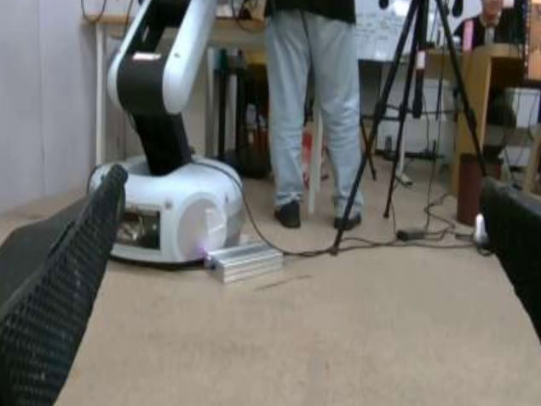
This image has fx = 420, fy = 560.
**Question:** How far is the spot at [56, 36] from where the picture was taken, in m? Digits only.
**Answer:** 2.083

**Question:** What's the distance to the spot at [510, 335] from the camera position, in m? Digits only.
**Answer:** 1.153

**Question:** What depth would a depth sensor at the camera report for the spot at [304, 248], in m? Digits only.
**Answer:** 1.676

